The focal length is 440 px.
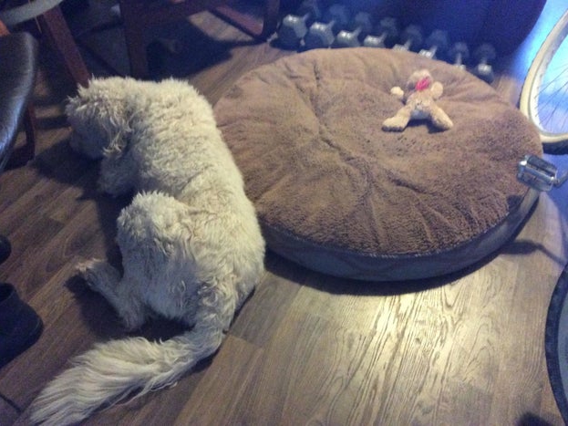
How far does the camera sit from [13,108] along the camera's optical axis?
0.82 meters

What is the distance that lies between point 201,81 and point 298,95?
0.49 m

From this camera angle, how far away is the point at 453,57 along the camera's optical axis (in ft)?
6.46

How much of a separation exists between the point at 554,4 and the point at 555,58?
0.79 metres

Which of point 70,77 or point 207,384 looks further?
point 70,77

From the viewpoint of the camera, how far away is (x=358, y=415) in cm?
103

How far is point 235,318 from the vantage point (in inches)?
45.4

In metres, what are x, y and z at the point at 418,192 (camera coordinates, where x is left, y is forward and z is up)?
(-0.40, 1.30, 0.06)

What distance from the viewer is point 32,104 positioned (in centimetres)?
156

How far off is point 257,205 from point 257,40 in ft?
3.77

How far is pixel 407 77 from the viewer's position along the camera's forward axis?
167 cm

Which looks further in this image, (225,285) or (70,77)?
(70,77)

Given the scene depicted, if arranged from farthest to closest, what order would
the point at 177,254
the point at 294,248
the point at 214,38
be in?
the point at 214,38 > the point at 294,248 > the point at 177,254

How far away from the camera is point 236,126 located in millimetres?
1469

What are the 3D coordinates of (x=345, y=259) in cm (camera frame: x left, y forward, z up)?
(-17, 120, -13)

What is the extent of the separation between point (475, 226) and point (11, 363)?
1.24 m

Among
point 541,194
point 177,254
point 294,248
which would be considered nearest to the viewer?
point 177,254

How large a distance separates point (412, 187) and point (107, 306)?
0.92 meters

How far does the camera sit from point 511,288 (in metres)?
1.27

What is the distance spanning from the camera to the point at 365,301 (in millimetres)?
1220

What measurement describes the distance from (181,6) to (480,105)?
116cm

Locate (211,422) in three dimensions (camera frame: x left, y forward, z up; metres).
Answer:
(0.16, 1.00, -0.48)

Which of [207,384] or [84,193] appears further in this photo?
[84,193]
